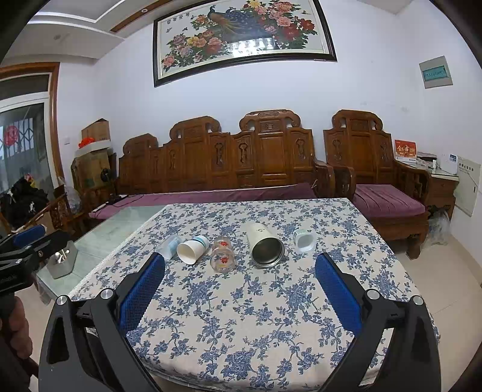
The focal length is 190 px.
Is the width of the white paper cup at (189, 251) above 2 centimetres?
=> Yes.
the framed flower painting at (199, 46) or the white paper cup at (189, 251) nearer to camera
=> white paper cup
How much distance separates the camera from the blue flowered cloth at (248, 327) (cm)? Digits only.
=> 30.5
